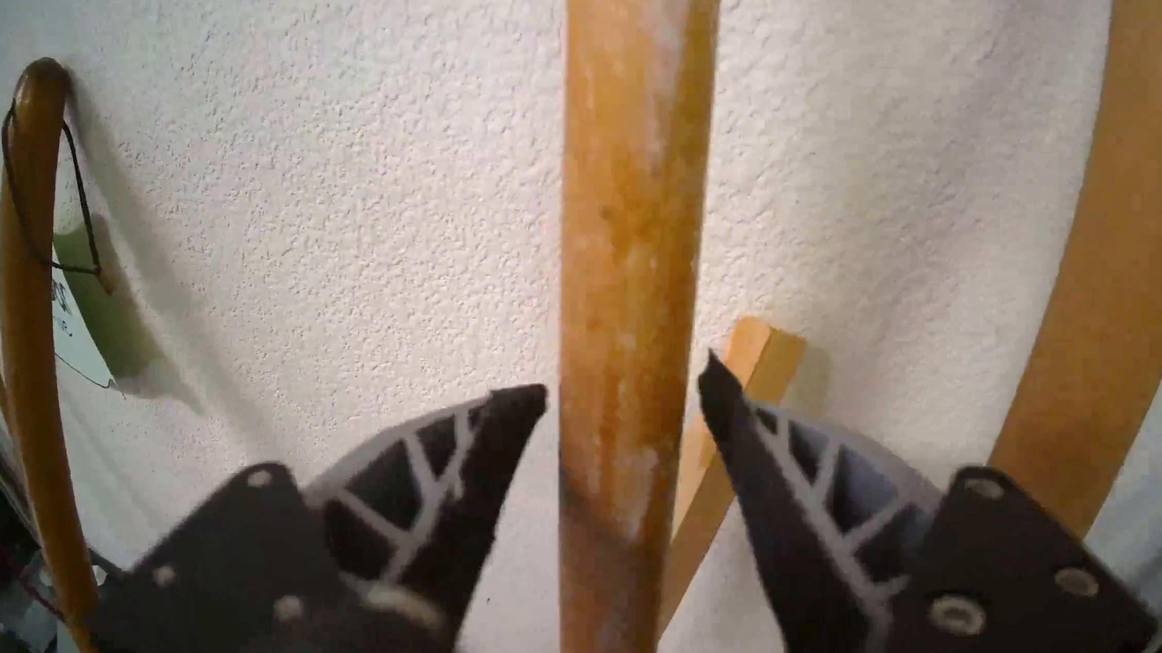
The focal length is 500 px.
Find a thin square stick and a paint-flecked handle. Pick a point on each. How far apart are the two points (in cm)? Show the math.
Thin square stick: at (762, 357), depth ~ 17.4 cm
Paint-flecked handle: at (630, 185), depth ~ 7.7 cm
Offset across the image ~ 6.7 cm
Depth offset = 17.4 - 7.7 = 9.7 cm
Distance = sqrt(offset across the image**2 + depth offset**2) = sqrt(6.7**2 + 9.7**2) = 11.8 cm
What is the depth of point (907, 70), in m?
0.144
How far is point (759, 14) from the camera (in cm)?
14.4
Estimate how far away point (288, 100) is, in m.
0.178
